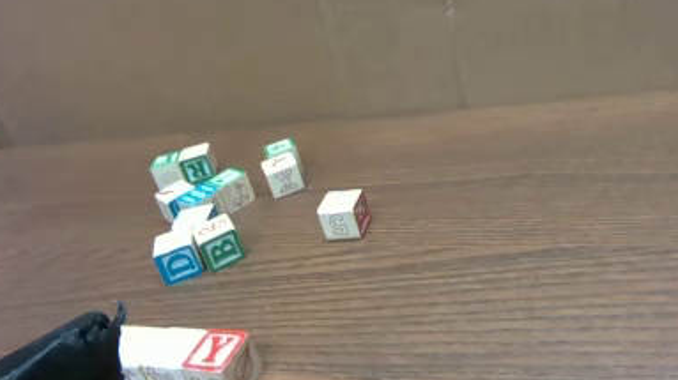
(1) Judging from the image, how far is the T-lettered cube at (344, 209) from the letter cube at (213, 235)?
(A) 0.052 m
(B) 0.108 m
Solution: B
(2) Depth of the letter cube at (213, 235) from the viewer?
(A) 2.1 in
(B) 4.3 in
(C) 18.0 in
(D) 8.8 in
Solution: C
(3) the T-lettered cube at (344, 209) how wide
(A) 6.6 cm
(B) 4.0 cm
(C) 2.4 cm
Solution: B
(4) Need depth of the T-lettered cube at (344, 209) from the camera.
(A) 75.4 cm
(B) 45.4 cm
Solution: B
